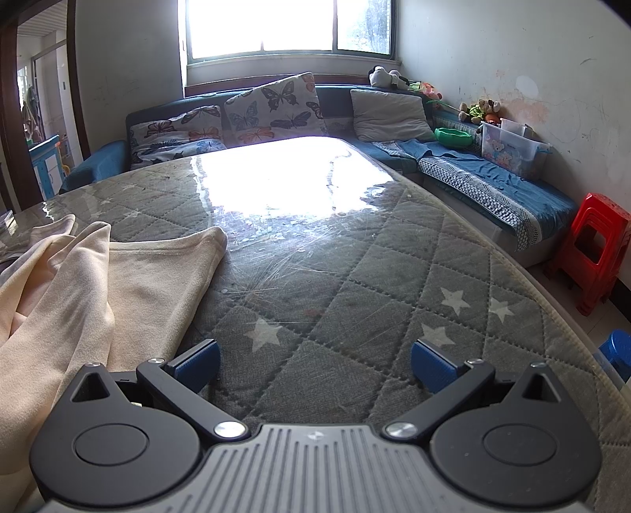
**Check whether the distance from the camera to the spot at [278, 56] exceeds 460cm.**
no

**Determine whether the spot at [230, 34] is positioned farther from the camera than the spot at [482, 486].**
yes

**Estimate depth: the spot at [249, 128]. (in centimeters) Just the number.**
164.4

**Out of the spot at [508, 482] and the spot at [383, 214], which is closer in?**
spot at [508, 482]

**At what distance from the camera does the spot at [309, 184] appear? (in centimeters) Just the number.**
33.8

